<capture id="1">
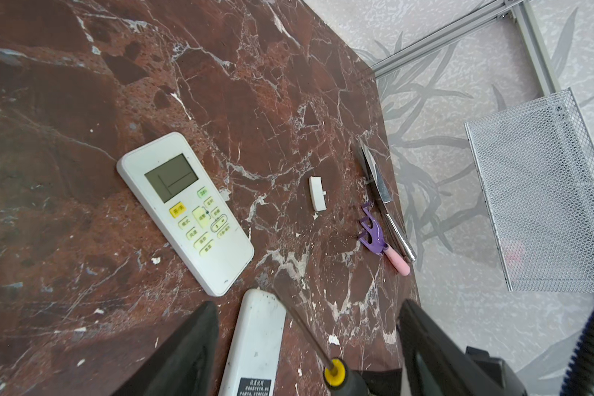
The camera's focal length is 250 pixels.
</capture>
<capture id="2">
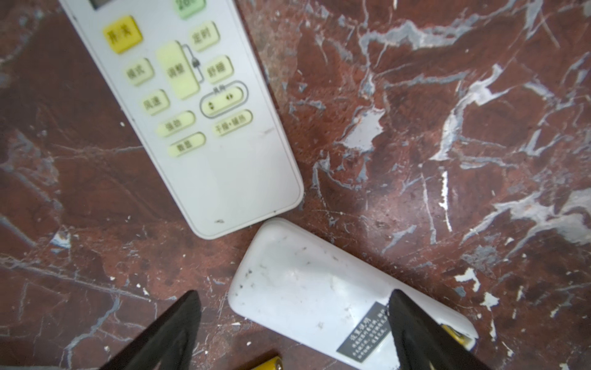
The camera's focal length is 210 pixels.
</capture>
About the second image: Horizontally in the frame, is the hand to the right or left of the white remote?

right

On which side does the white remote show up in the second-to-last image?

left

